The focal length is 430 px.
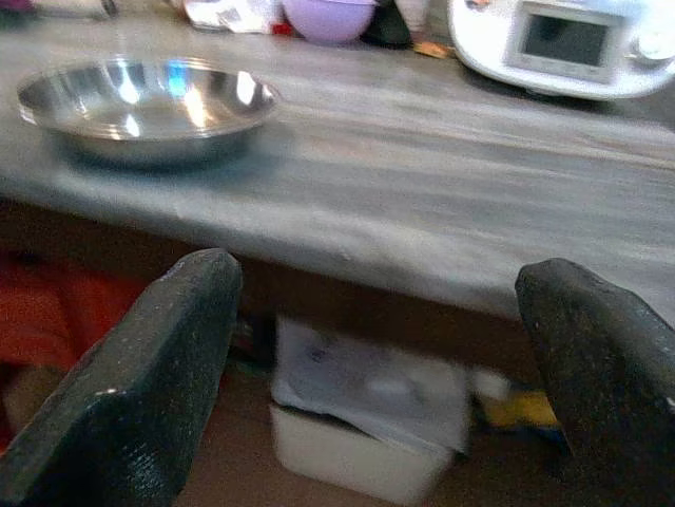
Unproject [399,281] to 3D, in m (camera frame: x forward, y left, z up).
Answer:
(0.192, -0.028, -0.016)

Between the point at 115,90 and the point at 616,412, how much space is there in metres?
0.334

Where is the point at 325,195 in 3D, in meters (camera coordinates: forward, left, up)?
(0.241, 0.007, 0.028)

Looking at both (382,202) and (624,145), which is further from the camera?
(624,145)

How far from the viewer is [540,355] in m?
0.090

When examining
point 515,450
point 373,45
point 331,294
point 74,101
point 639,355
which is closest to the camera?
point 639,355

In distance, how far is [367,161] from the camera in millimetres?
287

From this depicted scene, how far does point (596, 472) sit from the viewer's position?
0.070 meters

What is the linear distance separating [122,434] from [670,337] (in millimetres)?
81

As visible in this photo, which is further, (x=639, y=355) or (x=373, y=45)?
(x=373, y=45)

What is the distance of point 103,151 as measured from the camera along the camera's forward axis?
21.5 centimetres

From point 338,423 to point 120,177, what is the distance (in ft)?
1.830

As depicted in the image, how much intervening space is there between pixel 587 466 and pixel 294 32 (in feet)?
2.287

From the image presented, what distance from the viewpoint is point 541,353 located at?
9.0 cm

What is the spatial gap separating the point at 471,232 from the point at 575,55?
37.0 centimetres

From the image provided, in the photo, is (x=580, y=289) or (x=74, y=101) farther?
(x=74, y=101)

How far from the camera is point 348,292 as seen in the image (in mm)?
198

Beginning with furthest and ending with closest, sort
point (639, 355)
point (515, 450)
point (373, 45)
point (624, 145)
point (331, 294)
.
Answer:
point (515, 450)
point (373, 45)
point (624, 145)
point (331, 294)
point (639, 355)

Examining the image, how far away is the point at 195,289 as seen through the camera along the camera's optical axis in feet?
0.252

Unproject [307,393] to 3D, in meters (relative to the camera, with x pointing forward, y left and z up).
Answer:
(0.678, 0.048, -0.237)

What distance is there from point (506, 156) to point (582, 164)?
0.208ft

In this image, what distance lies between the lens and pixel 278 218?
21.8 centimetres

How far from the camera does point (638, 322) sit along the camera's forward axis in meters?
0.067
